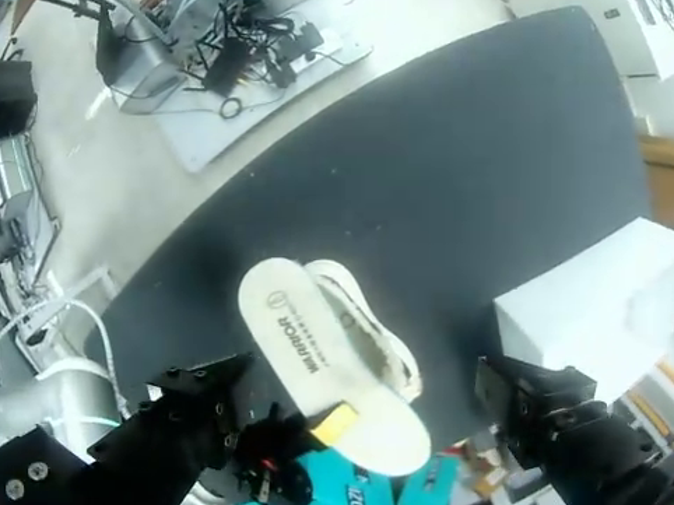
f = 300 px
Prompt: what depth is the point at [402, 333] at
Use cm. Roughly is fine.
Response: 42 centimetres

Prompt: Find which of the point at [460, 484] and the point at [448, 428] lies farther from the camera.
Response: the point at [460, 484]

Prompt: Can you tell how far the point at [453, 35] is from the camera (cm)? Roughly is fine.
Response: 84 centimetres

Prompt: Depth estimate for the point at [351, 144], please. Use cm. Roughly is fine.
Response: 33 centimetres

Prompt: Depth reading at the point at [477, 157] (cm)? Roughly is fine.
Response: 33 centimetres

